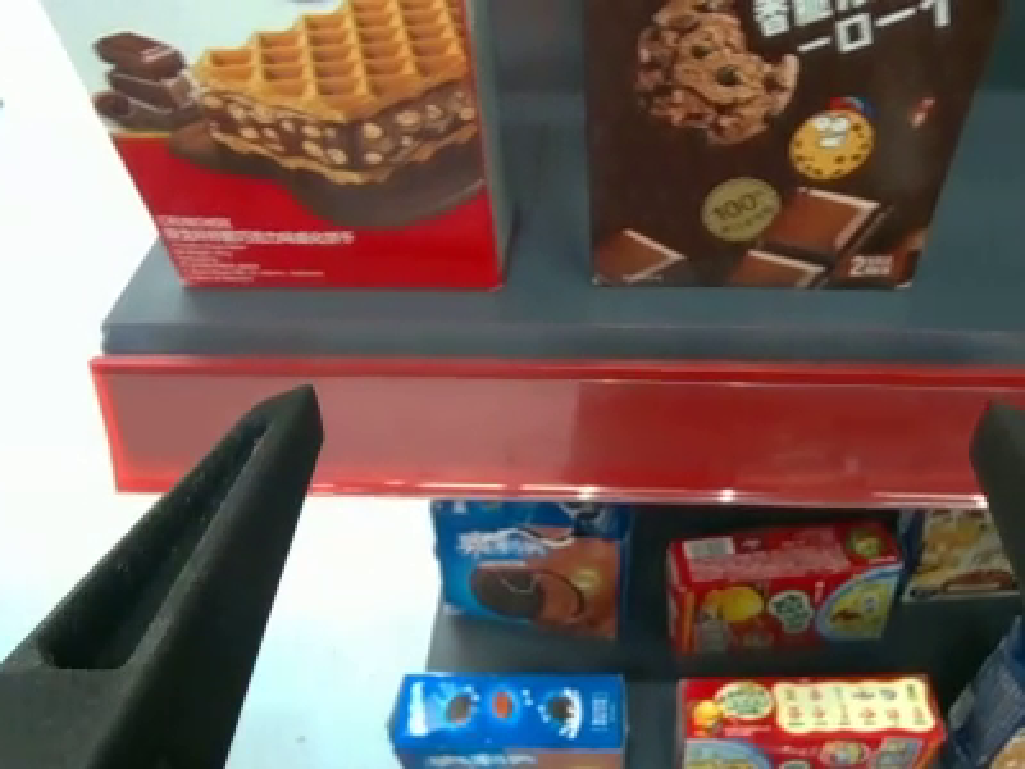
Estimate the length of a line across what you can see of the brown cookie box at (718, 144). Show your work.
True span: about 9.1 cm
Opposite edges: (588, 144), (957, 144)
Span in pixels = 957 - 588 = 369 px
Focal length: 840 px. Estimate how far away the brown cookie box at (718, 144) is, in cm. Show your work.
Distance = focal length * true span / span in pixels = 840 * 9.1 / 369 = 20.7 cm
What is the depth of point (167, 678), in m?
0.080
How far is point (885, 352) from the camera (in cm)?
22.7
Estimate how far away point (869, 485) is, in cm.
23.6
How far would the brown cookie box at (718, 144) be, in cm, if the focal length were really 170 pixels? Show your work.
Distance = focal length * true span / span in pixels = 170 * 9.1 / 369 = 4.2 cm
